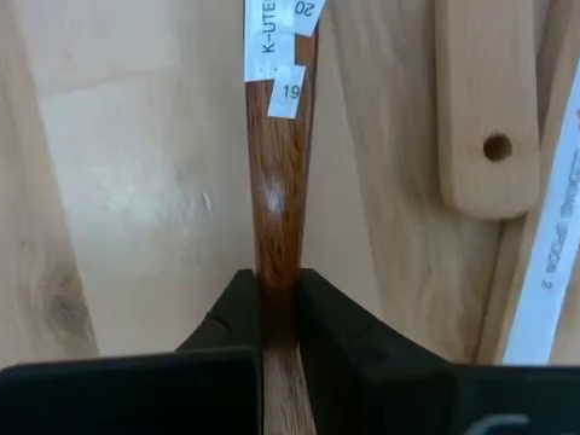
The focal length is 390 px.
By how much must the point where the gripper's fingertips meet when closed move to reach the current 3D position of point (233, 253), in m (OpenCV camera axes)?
(-0.017, -0.010, 0.006)

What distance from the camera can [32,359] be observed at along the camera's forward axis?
0.369ft

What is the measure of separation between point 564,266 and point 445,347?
0.131 ft

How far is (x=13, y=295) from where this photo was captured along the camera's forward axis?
11.0cm

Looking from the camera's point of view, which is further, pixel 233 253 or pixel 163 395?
pixel 233 253

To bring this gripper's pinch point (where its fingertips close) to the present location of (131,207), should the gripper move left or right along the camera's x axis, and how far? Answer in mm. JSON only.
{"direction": "left", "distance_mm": 47}

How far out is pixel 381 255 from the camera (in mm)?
120

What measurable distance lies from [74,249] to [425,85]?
114mm

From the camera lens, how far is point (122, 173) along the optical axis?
111mm

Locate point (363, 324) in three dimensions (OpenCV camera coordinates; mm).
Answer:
(13, 20, 74)

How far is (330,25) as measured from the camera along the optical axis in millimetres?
113

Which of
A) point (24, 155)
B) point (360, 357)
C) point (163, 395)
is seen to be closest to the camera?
point (163, 395)

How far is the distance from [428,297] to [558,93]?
6.7 cm

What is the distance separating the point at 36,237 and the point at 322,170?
0.087 metres

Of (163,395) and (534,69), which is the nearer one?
(163,395)

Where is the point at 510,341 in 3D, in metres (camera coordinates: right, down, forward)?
(0.063, 0.035, 0.117)

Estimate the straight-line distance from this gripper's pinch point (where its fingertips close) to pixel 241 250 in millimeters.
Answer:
19

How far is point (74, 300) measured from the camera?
0.112 meters

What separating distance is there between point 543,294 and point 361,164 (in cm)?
6.2

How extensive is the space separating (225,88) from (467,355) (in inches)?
4.30

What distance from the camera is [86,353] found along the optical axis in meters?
0.114

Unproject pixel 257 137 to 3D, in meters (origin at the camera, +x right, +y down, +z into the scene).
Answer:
(-0.008, -0.019, 0.091)

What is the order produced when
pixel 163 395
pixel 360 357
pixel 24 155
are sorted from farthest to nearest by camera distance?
pixel 24 155 > pixel 360 357 > pixel 163 395

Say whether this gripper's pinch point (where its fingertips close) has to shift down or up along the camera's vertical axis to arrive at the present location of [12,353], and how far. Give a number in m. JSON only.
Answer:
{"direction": "down", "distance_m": 0.022}

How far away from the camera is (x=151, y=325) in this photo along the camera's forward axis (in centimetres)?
11.5

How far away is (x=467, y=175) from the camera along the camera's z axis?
0.110 meters
